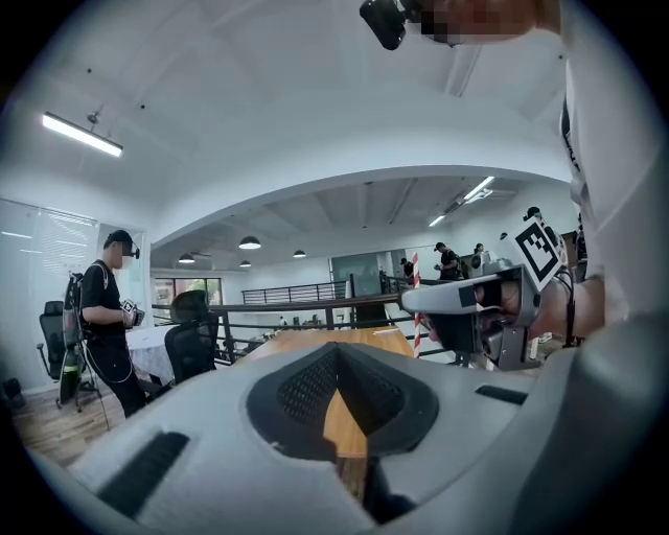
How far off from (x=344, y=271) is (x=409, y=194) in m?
4.088

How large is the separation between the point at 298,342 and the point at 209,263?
6.114 m

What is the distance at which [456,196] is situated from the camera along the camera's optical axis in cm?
441.6

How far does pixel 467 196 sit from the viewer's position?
3.332 meters

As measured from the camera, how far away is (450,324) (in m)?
0.169

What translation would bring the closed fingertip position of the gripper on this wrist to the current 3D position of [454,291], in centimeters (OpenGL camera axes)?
(11.7, 2.8, -3.1)

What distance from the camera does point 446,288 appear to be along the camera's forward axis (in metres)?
0.146

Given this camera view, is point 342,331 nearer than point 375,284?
Yes

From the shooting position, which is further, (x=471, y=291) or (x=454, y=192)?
(x=454, y=192)

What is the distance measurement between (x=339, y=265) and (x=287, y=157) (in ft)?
19.045

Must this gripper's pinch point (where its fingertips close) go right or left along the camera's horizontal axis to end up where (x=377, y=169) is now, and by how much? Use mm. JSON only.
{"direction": "right", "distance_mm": 401}

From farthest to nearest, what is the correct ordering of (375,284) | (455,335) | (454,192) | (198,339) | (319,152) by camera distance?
1. (375,284)
2. (454,192)
3. (319,152)
4. (198,339)
5. (455,335)

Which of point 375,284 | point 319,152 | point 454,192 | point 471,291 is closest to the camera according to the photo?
point 471,291

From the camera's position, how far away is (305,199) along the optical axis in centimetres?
450.0

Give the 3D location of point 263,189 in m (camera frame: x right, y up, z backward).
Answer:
(-0.767, 0.846, -1.533)

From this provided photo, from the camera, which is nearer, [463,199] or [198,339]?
[198,339]

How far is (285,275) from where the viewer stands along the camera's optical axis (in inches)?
298.30

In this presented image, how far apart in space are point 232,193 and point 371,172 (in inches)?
63.84

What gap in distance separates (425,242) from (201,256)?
29.511 ft

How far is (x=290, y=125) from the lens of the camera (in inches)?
60.44

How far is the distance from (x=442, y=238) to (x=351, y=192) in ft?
15.280

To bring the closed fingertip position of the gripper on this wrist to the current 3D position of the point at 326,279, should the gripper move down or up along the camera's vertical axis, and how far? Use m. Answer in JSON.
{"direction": "down", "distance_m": 0.517}

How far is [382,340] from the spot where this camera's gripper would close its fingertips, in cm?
99.8

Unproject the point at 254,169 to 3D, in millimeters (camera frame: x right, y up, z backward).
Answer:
(-955, 1167, -1593)

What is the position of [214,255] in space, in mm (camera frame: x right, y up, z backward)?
(-4605, 452, -5224)

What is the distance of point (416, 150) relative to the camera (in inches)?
49.54

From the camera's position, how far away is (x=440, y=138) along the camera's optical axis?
121.4 centimetres
